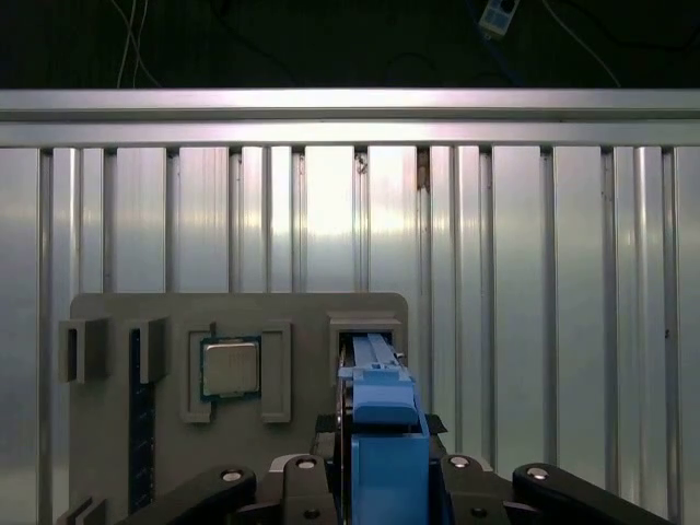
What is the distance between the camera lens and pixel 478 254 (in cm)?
27.8

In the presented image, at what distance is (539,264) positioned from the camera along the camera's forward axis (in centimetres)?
27.9

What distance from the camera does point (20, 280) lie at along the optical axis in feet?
0.892

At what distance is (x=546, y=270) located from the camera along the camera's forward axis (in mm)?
280

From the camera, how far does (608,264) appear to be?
281mm

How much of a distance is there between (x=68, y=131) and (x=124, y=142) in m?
0.036

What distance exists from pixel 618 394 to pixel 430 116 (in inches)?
8.57

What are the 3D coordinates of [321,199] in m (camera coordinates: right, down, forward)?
(-0.017, -0.043, 0.277)

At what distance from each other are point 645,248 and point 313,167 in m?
0.222

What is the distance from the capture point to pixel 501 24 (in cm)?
111.9

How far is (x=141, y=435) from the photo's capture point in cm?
24.8

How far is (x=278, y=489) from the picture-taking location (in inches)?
4.26

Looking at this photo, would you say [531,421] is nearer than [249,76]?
Yes

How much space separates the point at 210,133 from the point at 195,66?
993 millimetres

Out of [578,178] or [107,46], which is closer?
[578,178]

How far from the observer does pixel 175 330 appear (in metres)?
0.261

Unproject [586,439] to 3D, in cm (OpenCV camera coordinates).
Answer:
(15.4, 11.1, 27.7)

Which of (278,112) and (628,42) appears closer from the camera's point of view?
(278,112)

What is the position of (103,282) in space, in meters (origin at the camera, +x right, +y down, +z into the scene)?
(-0.154, 0.010, 0.273)

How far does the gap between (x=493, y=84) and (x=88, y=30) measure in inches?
42.02

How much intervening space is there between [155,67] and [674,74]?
4.505ft
